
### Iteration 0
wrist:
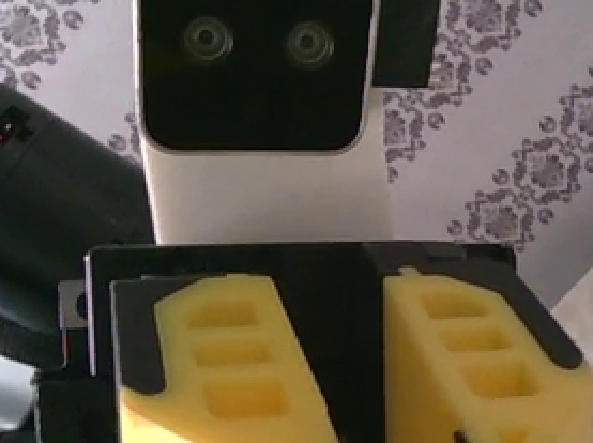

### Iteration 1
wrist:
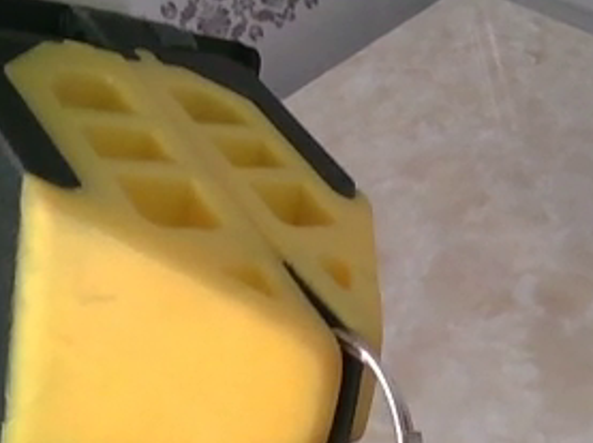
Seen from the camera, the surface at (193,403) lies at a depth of 9.5 cm.
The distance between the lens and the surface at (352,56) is 76.7 cm.
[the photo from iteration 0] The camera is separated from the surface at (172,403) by 11.0 cm.
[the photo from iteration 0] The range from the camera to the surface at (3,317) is 25.0 cm.
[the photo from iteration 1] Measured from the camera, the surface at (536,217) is 53.8 cm away.
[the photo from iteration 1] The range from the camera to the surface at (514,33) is 70.4 cm.
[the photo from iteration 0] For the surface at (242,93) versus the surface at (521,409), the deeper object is the surface at (242,93).
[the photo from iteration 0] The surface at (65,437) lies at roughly 16.3 cm from the camera.
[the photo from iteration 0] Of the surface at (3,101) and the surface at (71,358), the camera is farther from the surface at (3,101).
